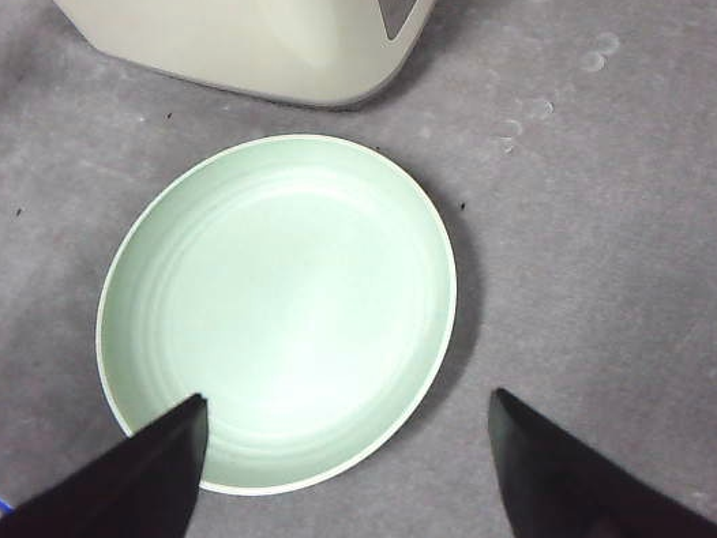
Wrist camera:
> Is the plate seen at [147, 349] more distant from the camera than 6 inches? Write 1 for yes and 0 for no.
1
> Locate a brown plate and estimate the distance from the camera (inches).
brown plate not visible
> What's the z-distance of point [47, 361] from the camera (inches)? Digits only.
14.5
